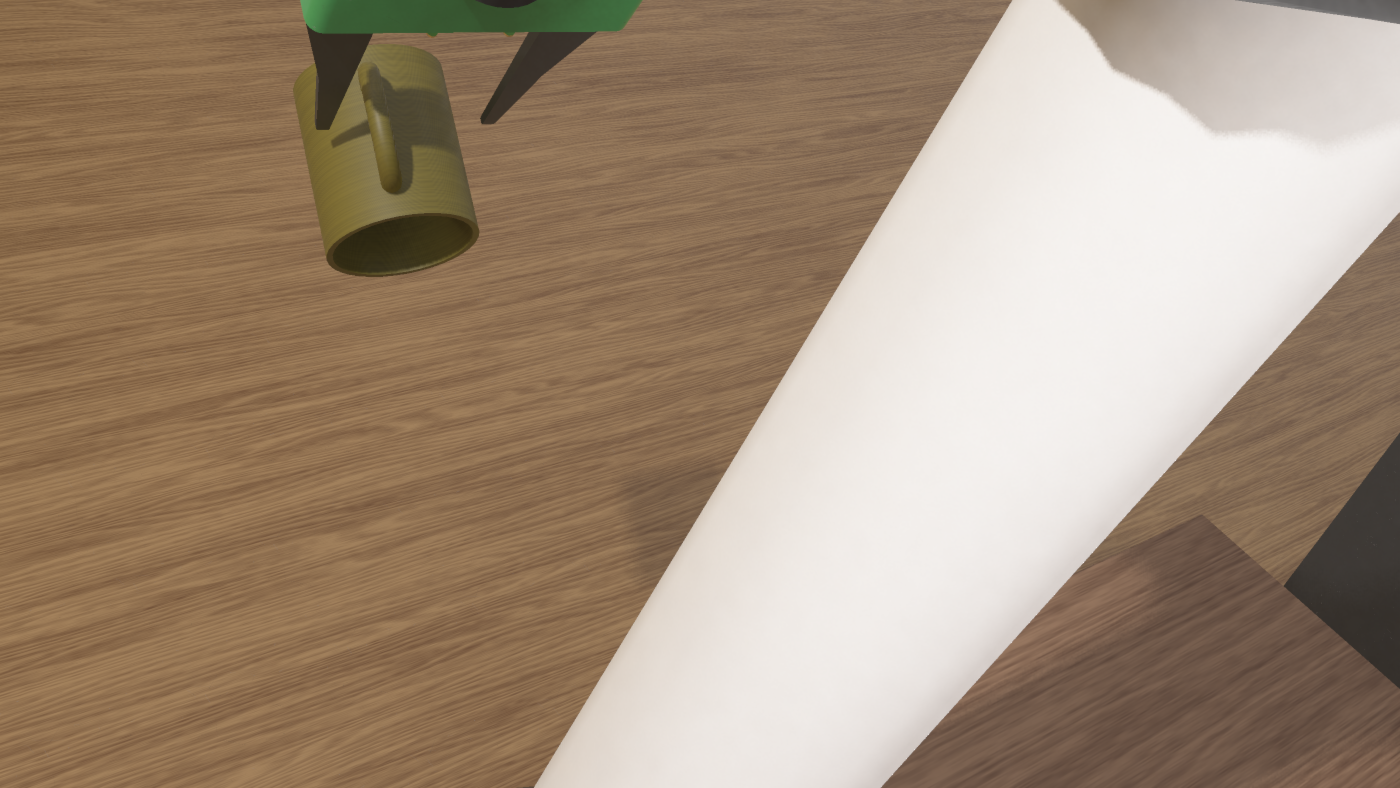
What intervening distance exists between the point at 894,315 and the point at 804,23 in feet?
10.907

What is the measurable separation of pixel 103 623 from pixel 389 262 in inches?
42.47

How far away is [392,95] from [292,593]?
1.186 metres

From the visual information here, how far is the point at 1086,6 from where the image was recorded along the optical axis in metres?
0.283

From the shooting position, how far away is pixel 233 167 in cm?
247.4

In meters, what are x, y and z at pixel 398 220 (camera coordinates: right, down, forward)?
(-0.154, -0.088, 0.849)

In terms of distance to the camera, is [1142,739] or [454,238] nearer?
[454,238]

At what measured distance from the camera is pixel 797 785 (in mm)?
417

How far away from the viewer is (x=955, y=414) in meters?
0.328

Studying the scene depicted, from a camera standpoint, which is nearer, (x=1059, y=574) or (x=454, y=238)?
(x=1059, y=574)

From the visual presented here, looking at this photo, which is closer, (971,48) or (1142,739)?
(1142,739)

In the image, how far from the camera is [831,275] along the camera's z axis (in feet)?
9.158

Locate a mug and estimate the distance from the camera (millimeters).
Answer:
(388, 167), 754 millimeters

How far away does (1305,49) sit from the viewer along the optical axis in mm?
260

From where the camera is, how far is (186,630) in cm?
178.8

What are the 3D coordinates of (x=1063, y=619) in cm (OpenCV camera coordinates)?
(21.4, 13.3, 97.9)

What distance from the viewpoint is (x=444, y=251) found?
840 mm

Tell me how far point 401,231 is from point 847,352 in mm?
536
